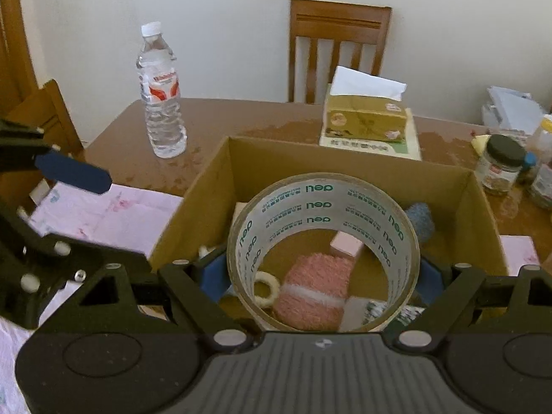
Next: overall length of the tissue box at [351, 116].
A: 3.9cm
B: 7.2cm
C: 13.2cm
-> C
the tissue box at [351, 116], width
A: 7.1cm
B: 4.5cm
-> A
